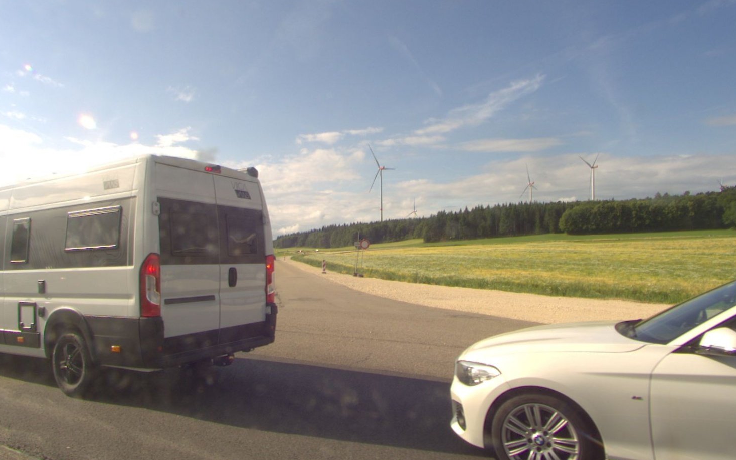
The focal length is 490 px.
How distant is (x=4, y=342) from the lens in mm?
5536

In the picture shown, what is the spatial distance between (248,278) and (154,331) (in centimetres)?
144

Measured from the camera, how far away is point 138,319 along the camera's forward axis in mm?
4586

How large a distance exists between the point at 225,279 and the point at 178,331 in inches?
32.3

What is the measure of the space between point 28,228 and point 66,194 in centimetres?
73

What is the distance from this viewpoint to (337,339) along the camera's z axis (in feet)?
29.8

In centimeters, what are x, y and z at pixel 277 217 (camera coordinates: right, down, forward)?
(-114, -14, 611)

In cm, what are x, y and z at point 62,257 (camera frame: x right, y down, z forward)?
(-338, 29, 517)

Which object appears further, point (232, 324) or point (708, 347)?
point (232, 324)

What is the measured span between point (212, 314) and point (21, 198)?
9.47ft

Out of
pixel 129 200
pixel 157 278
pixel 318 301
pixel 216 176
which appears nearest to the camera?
pixel 157 278

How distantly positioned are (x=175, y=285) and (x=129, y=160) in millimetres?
1377

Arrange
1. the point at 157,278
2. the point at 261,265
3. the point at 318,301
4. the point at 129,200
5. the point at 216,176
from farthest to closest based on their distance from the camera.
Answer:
1. the point at 318,301
2. the point at 261,265
3. the point at 216,176
4. the point at 129,200
5. the point at 157,278

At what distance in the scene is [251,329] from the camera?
18.8ft

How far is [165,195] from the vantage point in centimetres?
472

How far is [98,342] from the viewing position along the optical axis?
4731 millimetres

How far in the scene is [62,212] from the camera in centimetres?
530

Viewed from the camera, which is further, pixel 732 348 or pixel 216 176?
pixel 216 176

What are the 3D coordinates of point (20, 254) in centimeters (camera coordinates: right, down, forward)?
(-414, 27, 553)

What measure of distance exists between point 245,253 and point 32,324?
261cm

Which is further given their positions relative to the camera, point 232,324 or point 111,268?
point 232,324

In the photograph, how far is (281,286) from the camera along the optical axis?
245 inches

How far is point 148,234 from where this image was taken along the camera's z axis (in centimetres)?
457
